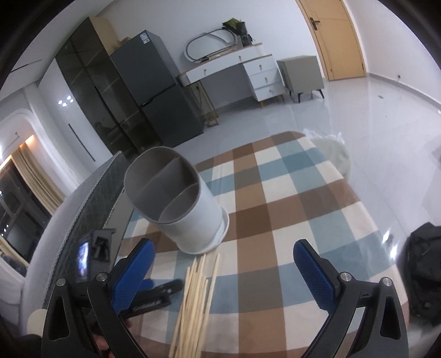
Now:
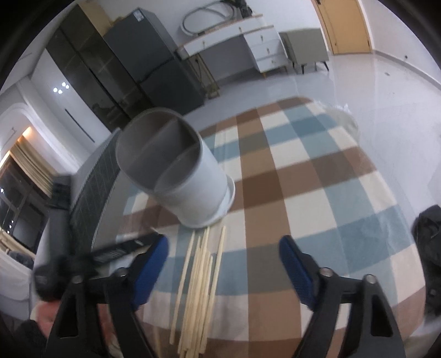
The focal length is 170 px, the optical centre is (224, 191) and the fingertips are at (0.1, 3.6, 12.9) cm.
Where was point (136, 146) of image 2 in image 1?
[142, 179]
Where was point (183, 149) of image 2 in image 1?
[184, 186]
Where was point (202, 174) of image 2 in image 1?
[199, 208]
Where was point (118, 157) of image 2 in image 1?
[126, 188]
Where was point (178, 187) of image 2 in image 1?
[179, 219]
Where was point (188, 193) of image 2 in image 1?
[187, 225]
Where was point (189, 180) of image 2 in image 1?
[188, 213]
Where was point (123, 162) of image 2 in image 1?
[130, 193]
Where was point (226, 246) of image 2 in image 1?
[219, 271]
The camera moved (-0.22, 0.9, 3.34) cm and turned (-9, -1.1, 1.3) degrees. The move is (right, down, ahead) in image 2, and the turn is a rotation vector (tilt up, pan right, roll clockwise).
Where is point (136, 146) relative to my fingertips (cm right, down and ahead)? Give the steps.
In image 1: (142, 179)
Lens distortion: too large to triangulate
Depth by eye ≈ 22.2 cm
Right of the camera ≈ -13.1 cm
Down from the camera ≈ -6.7 cm
Offset = (right, down, depth) - fingertips = (-13.1, -6.7, 22.2) - (0.1, 3.6, 12.9) = (-13.2, -10.3, 9.3) cm
If I closed now, would that point be between the fingertips? no
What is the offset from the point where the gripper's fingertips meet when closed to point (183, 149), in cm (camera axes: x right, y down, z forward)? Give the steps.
In image 1: (184, 186)
Lens distortion: small
Corrected for the turn = (184, 186) rotated by (9, 1.1, -1.3) degrees = (186, 160)
Shift in y = 160 - 149 = 11 px
Pixels from centre = 160 - 191 = -31 px
Depth = (focal length * move down - pixels from centre * move ahead) / shift = (170 * 0.9 - (-31) * 3.34) / 11 = (153 - (-103.54)) / 11 = 256.54 / 11 = 23.3 cm
Right of the camera ≈ -5.9 cm
Down from the camera ≈ -6.1 cm
Offset = (right, down, depth) - fingertips = (-5.9, -6.1, 23.3) - (0.1, 3.6, 12.9) = (-6.0, -9.7, 10.4) cm
If I closed now, would that point be between the fingertips? no
